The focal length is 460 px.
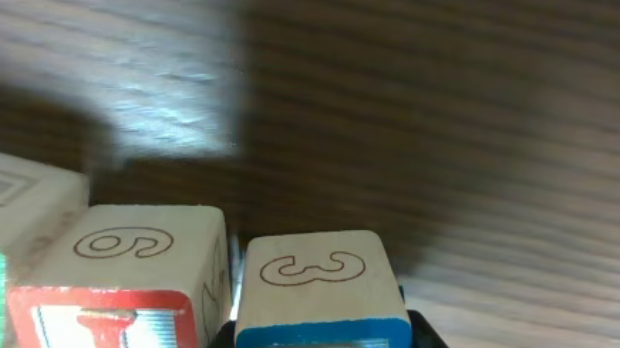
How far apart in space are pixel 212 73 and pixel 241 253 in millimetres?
40

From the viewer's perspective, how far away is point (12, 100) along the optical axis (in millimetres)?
91

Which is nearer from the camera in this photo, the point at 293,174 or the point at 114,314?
the point at 114,314

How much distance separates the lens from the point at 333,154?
0.312 feet

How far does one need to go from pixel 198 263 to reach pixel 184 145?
0.085ft

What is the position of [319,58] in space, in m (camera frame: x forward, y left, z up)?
(0.088, -0.002, 0.022)

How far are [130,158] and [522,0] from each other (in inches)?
3.22

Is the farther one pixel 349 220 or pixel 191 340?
pixel 349 220

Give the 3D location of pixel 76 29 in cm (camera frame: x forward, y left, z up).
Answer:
(8.6, 4.3, 2.7)

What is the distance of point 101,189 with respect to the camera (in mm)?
98

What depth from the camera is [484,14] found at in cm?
8.5

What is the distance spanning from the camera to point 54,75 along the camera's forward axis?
0.293 ft

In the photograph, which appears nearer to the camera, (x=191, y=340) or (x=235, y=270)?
(x=191, y=340)

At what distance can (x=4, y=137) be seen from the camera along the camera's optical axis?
9.4 cm

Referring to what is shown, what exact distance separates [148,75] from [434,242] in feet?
0.228

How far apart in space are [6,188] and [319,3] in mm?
66

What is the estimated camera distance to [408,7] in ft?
0.278

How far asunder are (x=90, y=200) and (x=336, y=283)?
2.22 inches

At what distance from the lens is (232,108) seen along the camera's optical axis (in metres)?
0.092

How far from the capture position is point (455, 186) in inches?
3.85

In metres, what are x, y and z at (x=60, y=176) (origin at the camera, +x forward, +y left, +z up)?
(0.093, 0.050, -0.001)
